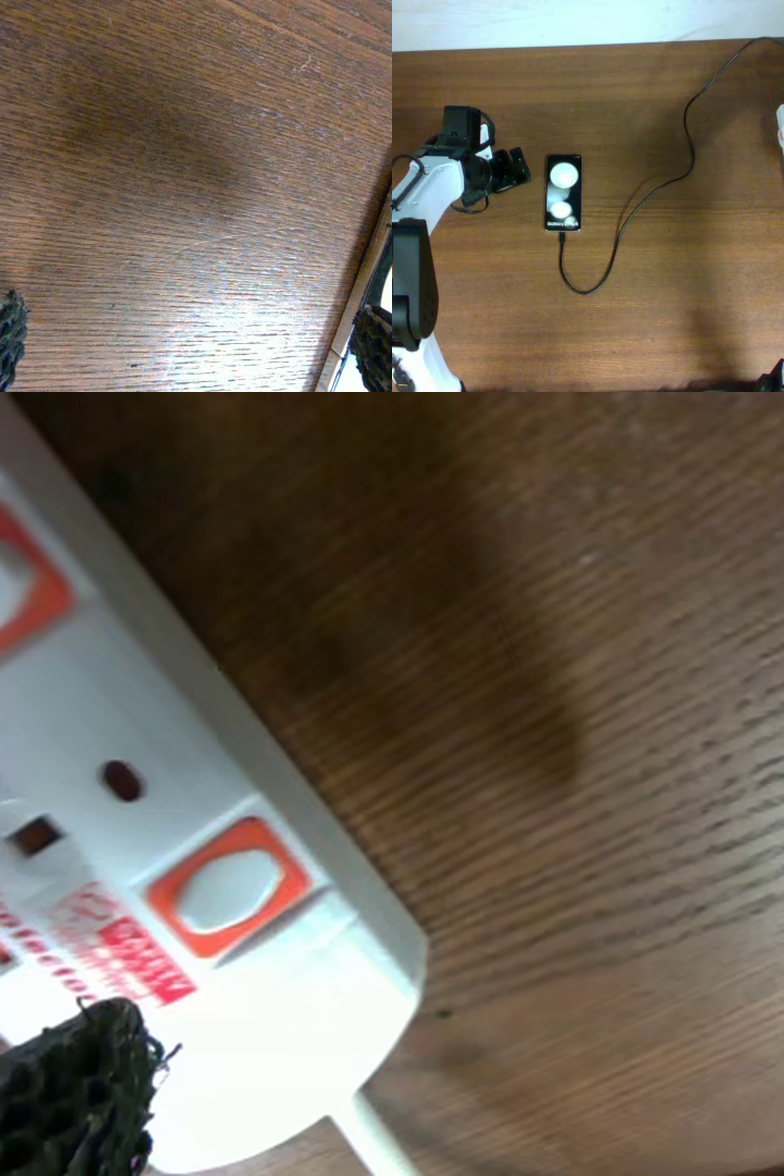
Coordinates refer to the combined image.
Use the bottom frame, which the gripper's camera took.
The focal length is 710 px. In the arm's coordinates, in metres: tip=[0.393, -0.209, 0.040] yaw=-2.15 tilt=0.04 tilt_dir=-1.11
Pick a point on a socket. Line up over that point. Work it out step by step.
Socket: at (85, 765)
Spot straight below the gripper: (485, 868)
Offset right in the picture ≈ -0.058 m
Offset up in the picture ≈ 0.032 m
Picture right, in the arm's axes = (cos(yaw), sin(yaw)) = (cos(-2.15), sin(-2.15)) = (-0.547, -0.837)
Picture up, in the arm's axes = (-sin(yaw), cos(yaw)) = (0.837, -0.547)
Move = offset right × picture right + offset up × picture up = -0.058 × (-0.547, -0.837) + 0.032 × (0.837, -0.547) = (0.059, 0.031) m
New position = tip + move = (0.393, -0.209) + (0.059, 0.031) = (0.452, -0.178) m
Length of the move = √(0.059² + 0.031²) = 0.067 m
Lined up before moving (within 0.02 m)? 0.067 ≥ 0.02, so no
